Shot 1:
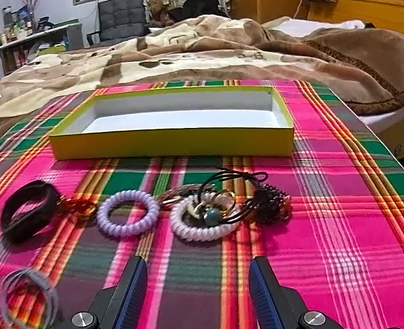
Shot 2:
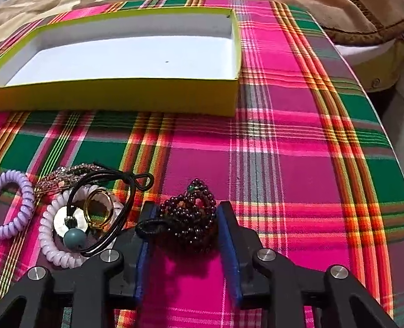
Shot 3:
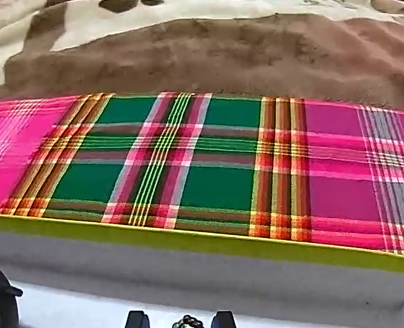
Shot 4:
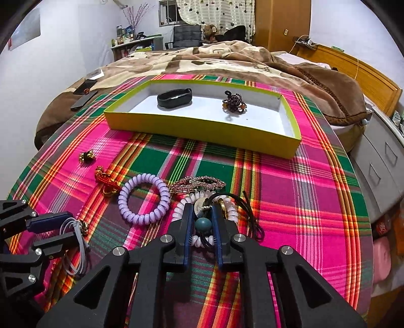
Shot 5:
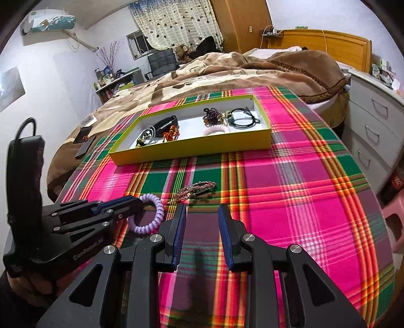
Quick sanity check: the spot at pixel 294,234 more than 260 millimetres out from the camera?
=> No.
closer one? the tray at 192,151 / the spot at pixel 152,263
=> The spot at pixel 152,263 is closest.
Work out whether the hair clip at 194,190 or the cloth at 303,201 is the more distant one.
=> It's the hair clip.
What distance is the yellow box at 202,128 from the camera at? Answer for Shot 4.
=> Its depth is about 178 millimetres.
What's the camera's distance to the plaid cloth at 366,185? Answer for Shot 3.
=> It's roughly 204 millimetres from the lens.
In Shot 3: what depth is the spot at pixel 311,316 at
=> Depth: 142 millimetres.
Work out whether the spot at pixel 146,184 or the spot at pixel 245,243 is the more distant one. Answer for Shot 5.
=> The spot at pixel 146,184 is further.
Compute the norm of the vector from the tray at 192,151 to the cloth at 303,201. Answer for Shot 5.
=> About 165 millimetres apart.
